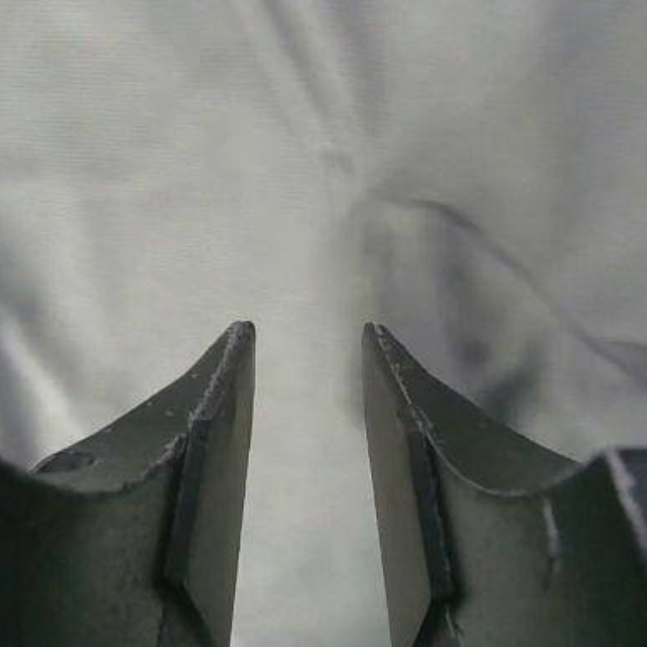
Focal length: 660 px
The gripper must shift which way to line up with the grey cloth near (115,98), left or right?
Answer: left
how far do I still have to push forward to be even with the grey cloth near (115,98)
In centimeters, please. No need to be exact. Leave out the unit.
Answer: 9
